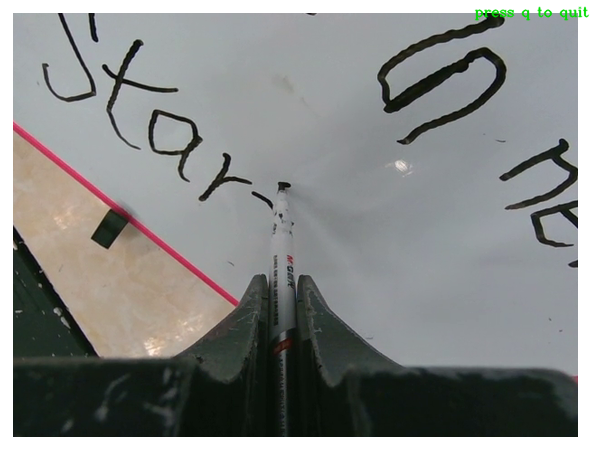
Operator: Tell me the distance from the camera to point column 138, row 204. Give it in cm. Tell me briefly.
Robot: About 23.9 cm.
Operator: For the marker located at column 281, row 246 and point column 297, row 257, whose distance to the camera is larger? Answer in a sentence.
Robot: Point column 297, row 257 is further away.
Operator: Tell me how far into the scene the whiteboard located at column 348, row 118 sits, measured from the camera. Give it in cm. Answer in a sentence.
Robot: It's about 14.6 cm away.
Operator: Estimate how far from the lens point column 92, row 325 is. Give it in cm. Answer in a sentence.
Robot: Its depth is about 28.4 cm.
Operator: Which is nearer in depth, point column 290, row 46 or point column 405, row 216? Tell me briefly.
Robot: Going with point column 290, row 46.
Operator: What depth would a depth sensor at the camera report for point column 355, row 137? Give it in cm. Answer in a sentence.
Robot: It's roughly 15.0 cm from the lens.
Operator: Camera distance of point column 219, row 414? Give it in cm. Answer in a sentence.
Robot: Its depth is about 4.2 cm.
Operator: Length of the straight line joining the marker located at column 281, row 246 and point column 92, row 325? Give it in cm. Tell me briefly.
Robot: ~20.4 cm
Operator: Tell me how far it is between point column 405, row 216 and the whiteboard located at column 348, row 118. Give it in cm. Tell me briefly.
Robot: About 4.8 cm, straight-line.
